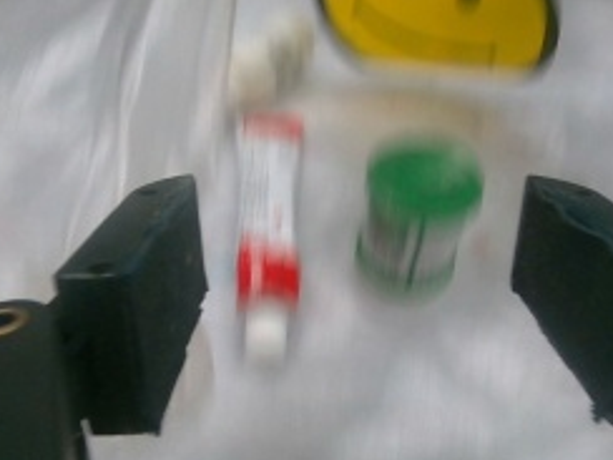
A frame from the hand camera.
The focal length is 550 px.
the point at (229, 109) depth from viewpoint = 10.8 inches
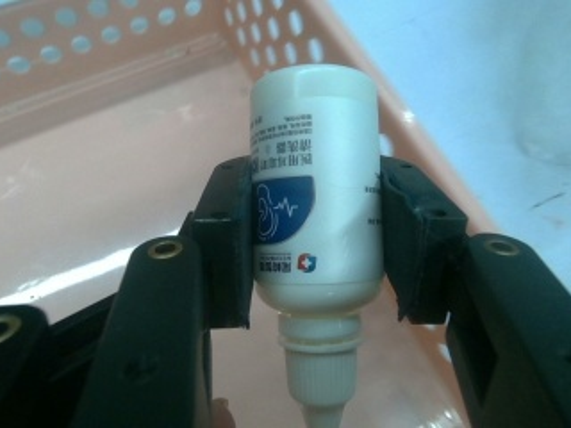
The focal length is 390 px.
the bottle at (316, 170) depth from viewpoint = 3.6 inches
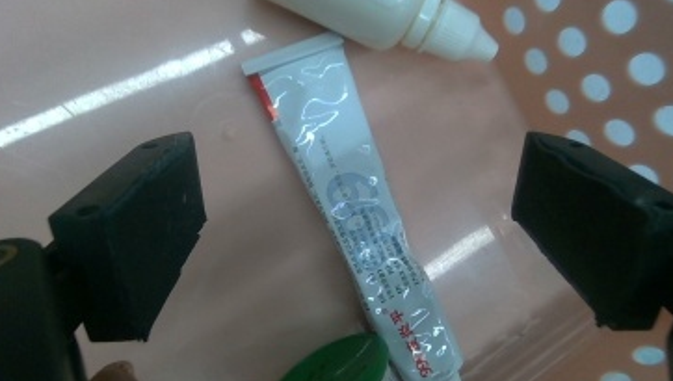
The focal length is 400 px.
the green-lidded container at (335, 376) depth from viewpoint = 4.5 inches
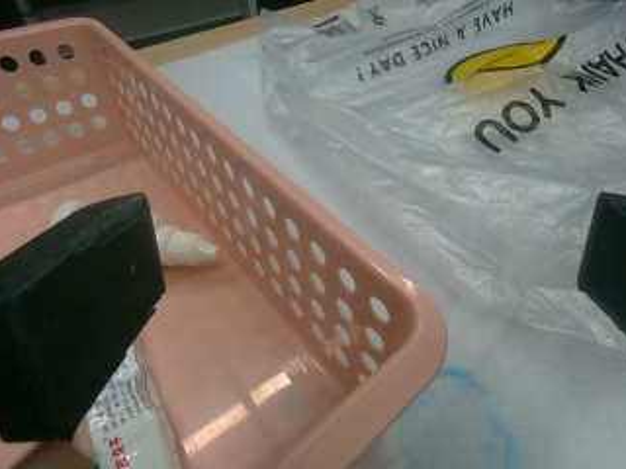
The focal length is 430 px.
the small white bottle at (182, 245) depth from viewpoint = 8.4 inches
